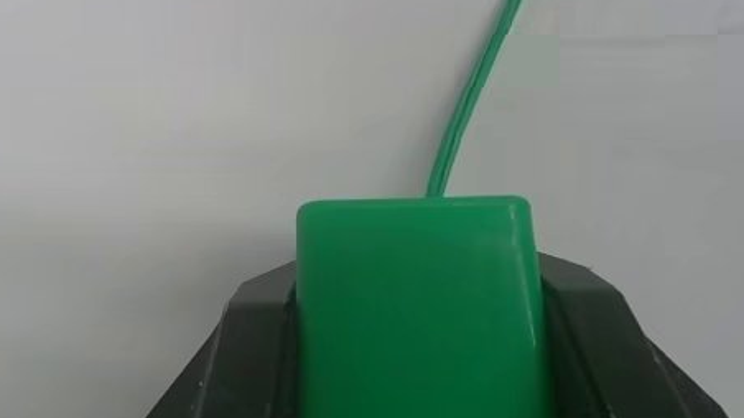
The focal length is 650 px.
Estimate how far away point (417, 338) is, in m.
0.07
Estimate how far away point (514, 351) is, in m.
0.07
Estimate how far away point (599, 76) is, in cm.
11.7
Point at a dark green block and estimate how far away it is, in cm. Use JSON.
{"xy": [420, 320], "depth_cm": 7.3}
